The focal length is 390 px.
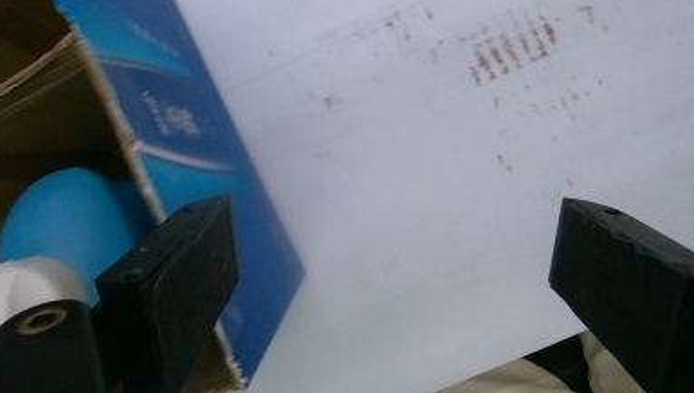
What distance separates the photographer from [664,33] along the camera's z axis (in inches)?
11.74

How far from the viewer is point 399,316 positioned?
312mm

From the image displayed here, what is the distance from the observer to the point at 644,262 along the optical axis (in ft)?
0.22

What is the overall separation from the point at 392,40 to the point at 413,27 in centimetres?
1.8

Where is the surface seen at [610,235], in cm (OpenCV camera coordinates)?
(5.2, 0.8, 7.6)

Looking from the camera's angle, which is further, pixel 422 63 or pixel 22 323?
pixel 422 63

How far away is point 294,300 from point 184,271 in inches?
9.63

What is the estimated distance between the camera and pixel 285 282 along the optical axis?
25.0 cm

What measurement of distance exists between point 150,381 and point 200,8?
28.6 centimetres

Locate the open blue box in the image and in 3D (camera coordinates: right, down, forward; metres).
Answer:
(199,143), at (-0.077, -0.028, 0.204)

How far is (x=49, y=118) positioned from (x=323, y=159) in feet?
0.55

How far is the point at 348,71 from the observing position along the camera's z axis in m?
0.29

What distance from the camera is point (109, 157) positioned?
0.907 ft

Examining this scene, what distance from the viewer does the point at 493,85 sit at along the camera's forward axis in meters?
0.29

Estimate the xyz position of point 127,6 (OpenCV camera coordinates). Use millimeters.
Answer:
(-107, -93, 190)

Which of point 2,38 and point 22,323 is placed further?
point 2,38

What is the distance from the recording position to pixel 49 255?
0.13m
